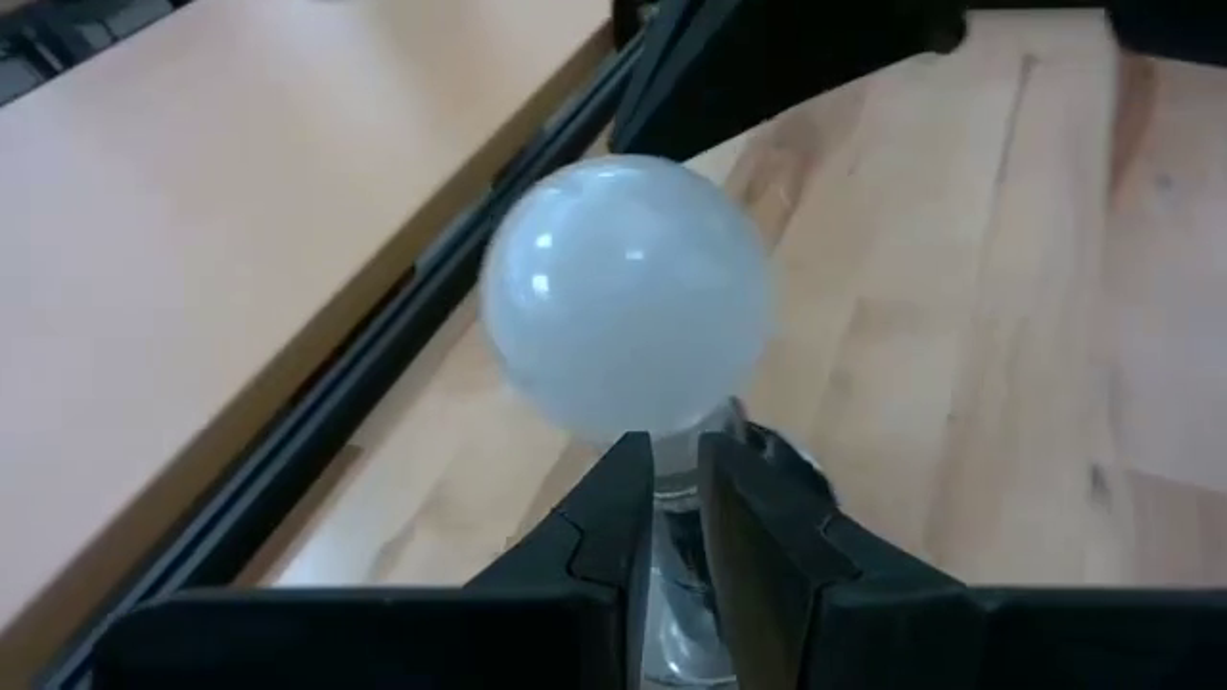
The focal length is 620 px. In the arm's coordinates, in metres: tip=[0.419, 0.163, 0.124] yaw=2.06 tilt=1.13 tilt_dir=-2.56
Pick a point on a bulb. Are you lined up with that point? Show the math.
Bulb: pixel (627, 290)
Spot straight below the gripper: (726, 676)
Error right in the picture: about -0.004 m
Error up in the picture: about 0.017 m
Picture right, in the arm's axes = (cos(yaw), sin(yaw)) = (cos(2.06), sin(2.06)) = (-0.470, 0.883)
Picture up, in the arm's axes = (-sin(yaw), cos(yaw)) = (-0.883, -0.470)
Move = error right * picture right + error up * picture up = -0.004 * (-0.470, 0.883) + 0.017 * (-0.883, -0.470) = (-0.013, -0.012) m
Target = tip + move = (0.419, 0.163) + (-0.013, -0.012) = (0.406, 0.151) m
Length of the move = sqrt((-0.013)^2 + (-0.012)^2) = 0.018 m
Lined up (within 0.02 m)? 0.018 < 0.02, so yes
